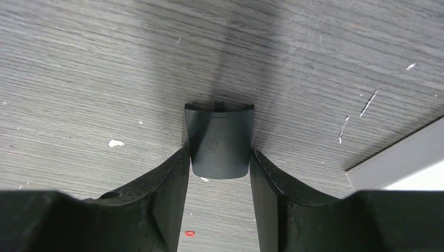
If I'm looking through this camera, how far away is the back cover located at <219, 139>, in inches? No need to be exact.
Approximately 5 inches.
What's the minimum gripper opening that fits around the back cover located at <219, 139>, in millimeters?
Approximately 37 millimeters.
